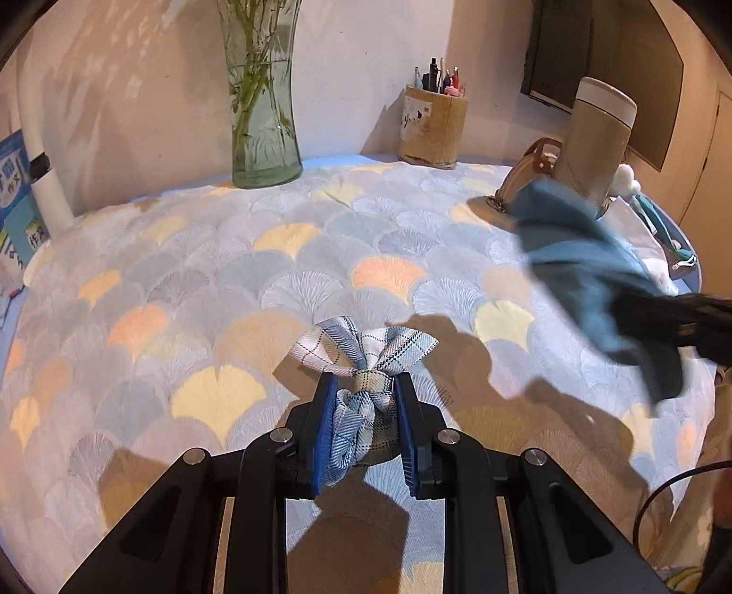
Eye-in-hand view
**Question:** The spot at pixel [356, 61] vs the spot at pixel [581, 415]: how much deeper into the scene is the first?
**Answer:** 16.8 centimetres

**Question:** camera distance: the spot at pixel [137, 281] less than the spot at pixel [163, 209]?
**Answer:** yes

**Question:** Is the spot at pixel [420, 61] less than 18 centimetres away from where the picture was taken?
**Answer:** no

